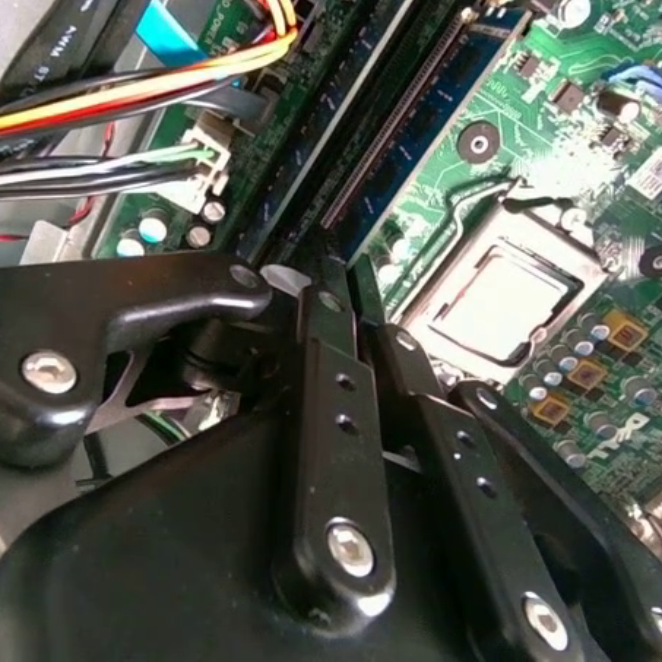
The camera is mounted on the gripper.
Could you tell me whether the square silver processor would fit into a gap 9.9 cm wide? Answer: yes
